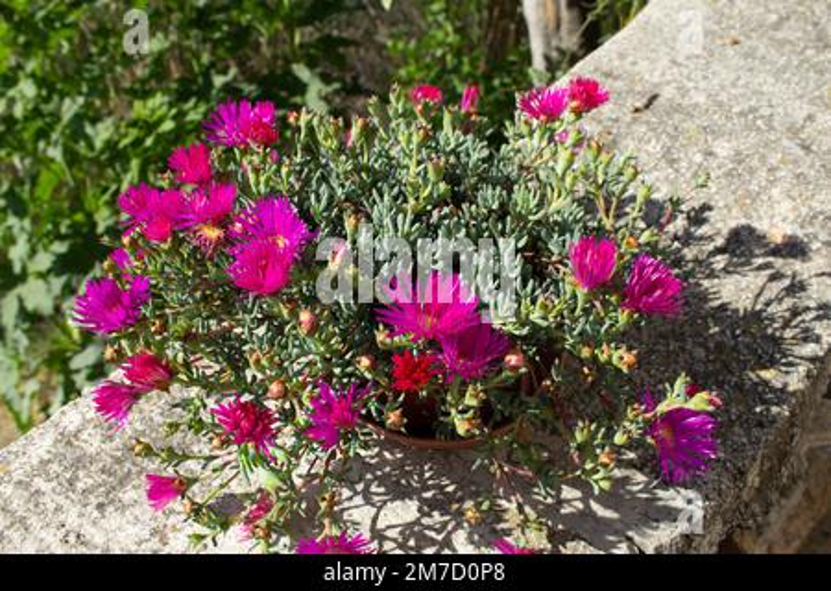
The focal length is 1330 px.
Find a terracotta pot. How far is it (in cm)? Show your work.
Pixel: (436, 442)
Opposite edges: (364, 423), (512, 429)
Span in the image = sqrt((512 - 364)^2 + (429 - 423)^2) = 148 px
Real span ≈ 11.6 cm
Depth = focal length * real span / span in the image = 1330 * 11.6 / 148 = 104.2 cm
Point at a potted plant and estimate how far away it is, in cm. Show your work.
Pixel: (390, 305)
Opposite edges: (80, 322), (678, 283)
Span in the image = sqrt((678 - 80)^2 + (322 - 283)^2) = 599 px
Real span ≈ 45.1 cm
Depth = focal length * real span / span in the image = 1330 * 45.1 / 599 = 100.1 cm
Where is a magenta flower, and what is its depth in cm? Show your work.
Pixel: (431, 307)
Opposite edges: (377, 314), (477, 301)
Span in the image = sqrt((477 - 377)^2 + (314 - 301)^2) = 101 px
Real span ≈ 6.8 cm
Depth = focal length * real span / span in the image = 1330 * 6.8 / 101 = 89.5 cm
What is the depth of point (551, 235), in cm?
104.6
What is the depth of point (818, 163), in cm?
130.2
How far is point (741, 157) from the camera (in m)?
1.32
